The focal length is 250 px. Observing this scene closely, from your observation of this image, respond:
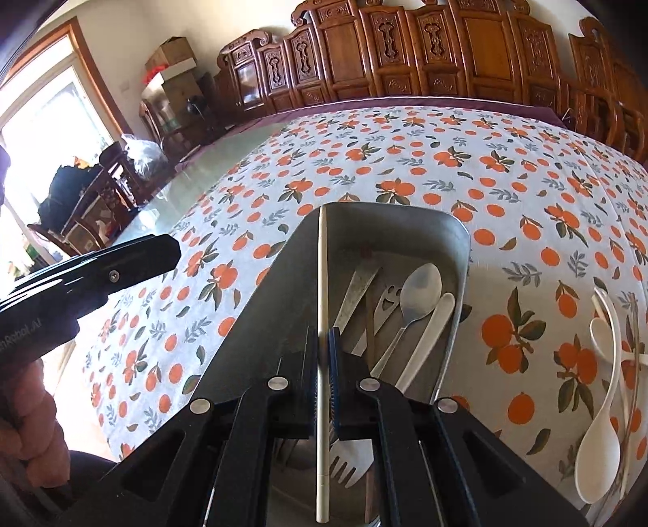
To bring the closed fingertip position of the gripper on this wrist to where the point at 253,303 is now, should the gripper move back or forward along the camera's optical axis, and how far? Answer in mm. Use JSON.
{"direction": "forward", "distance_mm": 26}

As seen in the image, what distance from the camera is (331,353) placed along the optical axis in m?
0.101

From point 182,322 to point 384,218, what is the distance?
0.761 ft

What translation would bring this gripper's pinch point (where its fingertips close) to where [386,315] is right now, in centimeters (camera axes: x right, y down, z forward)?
(4.5, -0.7, 4.5)

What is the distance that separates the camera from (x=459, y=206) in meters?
0.223

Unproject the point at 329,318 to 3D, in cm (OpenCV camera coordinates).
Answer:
(0.5, 3.4, 19.0)

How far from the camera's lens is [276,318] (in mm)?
177

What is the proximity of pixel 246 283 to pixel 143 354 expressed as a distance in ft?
0.530

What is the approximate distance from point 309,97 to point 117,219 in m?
1.192

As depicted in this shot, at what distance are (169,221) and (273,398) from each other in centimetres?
49.8

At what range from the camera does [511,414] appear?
0.103 meters

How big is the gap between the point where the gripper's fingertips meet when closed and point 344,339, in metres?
0.047

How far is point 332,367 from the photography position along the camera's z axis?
0.091m

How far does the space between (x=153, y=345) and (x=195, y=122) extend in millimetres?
1756

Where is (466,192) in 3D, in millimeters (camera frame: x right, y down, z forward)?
(158, -90, 232)

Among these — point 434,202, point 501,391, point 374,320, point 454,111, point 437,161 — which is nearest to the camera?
point 501,391

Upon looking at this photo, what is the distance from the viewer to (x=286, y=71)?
1085mm

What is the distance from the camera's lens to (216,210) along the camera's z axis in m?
0.381

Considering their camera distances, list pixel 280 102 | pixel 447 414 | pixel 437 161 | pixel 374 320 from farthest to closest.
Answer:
1. pixel 280 102
2. pixel 437 161
3. pixel 374 320
4. pixel 447 414

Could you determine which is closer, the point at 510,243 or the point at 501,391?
the point at 501,391

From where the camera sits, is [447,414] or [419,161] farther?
[419,161]

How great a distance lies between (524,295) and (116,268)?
0.836ft

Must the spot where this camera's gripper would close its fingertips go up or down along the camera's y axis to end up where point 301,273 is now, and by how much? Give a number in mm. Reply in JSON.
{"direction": "up", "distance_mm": 37}

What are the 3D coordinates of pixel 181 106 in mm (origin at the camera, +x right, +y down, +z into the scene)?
(-1018, -1201, 1278)

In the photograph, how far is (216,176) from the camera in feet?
1.639

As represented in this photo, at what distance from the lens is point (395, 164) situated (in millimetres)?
304

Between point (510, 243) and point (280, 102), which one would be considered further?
point (280, 102)
